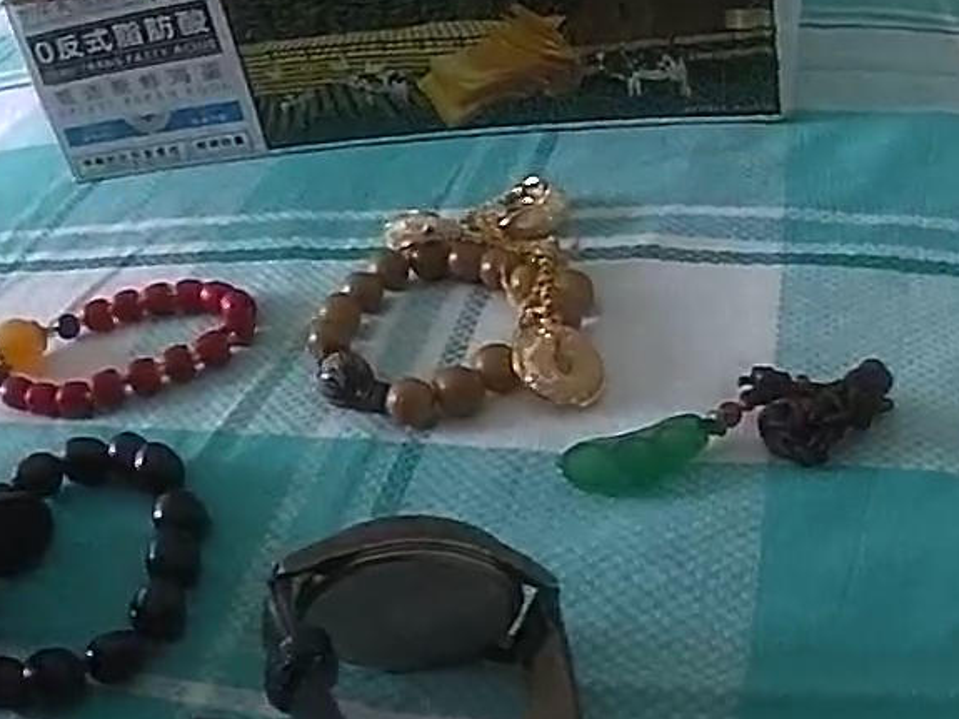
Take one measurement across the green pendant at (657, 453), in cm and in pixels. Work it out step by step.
Physical span ≈ 3.3 cm
Edge pixels: (567, 479), (711, 438)
Span in the image = sqrt((711 - 567)^2 + (479 - 438)^2) = 150 px
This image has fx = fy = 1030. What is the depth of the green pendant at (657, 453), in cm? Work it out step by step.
Distance = focal length * physical span / span in the image = 1030 * 3.3 / 150 = 22.7 cm
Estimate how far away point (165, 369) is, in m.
0.274
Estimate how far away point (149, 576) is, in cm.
22.4
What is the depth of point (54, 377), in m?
0.290
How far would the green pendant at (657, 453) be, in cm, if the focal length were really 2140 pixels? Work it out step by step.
Distance = focal length * physical span / span in the image = 2140 * 3.3 / 150 = 47.1 cm
